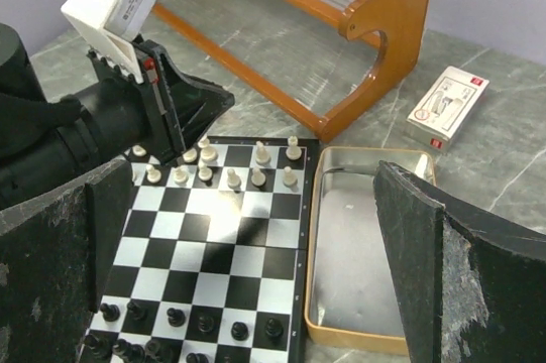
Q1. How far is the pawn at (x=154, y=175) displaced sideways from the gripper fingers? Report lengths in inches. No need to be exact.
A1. left: 5 in

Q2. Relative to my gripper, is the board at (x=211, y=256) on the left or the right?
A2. left

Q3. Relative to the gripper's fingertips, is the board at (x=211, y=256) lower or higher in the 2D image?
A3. lower

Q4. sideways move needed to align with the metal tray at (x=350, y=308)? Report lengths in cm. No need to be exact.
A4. right: 8 cm

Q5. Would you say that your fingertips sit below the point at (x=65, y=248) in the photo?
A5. no

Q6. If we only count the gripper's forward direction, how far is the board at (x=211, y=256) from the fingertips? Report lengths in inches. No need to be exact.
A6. 4 in

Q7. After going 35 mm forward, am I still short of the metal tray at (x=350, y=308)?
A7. yes

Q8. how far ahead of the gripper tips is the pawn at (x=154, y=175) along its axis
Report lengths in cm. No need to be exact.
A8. 20 cm

